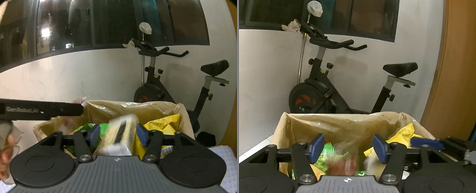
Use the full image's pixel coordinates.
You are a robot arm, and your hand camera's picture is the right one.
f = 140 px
I want to know how far the cardboard box at (283,126) is from the camera. [cm] Digits only. -> 24.4
Is the wooden panel at (463,61) less than 100 centimeters from the camera? Write 1 for yes and 0 for no. -> 1
Kindly provide the distance between the cardboard box at (283,126) and the wooden panel at (463,61). [cm] Digits only. -> 73.1
distance from camera to pixel (271,3) in cm? Digits only. -> 86.5
Which is at a greater distance from the camera, pixel (292,55) or pixel (334,21)? -> pixel (334,21)
Give me the range from the camera to pixel (315,91). [cm] Digits only. -> 110.9
How far does pixel (339,11) lie from the point of view of this shot in cm? Digits only. -> 144.0
From the camera, how far is pixel (360,105) in cm? Digits only. -> 143.9
